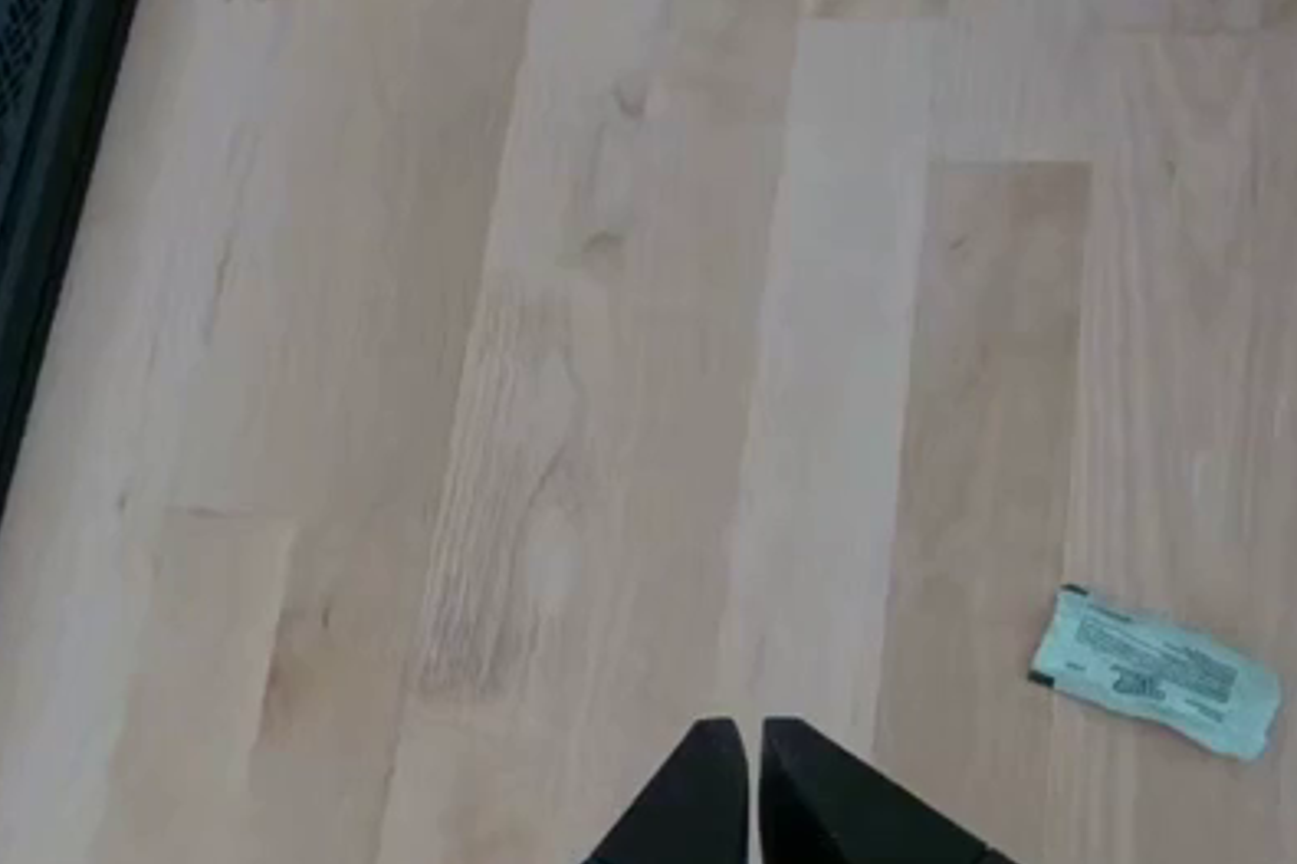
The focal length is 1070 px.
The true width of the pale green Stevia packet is 26 mm.
